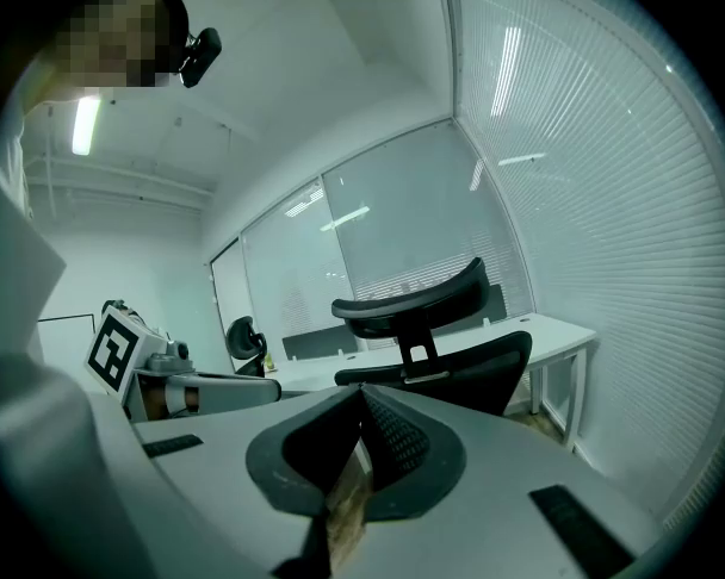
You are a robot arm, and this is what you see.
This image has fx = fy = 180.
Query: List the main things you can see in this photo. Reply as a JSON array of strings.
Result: ["office chairs", "white desk", "gripper jaws", "black and white square marker", "glass partitions", "window blinds", "ceiling lights", "person"]
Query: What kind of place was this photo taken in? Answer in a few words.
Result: An office room
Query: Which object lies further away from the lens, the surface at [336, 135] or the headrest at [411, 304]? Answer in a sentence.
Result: Measured from the camera, the farther of the surface at [336, 135] and the headrest at [411, 304] is the surface at [336, 135].
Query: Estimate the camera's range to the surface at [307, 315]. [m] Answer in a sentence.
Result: Looking through the camera, the surface at [307, 315] is about 1.64 meters away.
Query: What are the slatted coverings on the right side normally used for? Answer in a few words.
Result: Blocking light and giving privacy
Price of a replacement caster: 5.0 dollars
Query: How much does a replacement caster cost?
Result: A replacement caster costs 5.0 dollars.
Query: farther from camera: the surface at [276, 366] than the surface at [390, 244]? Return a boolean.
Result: True
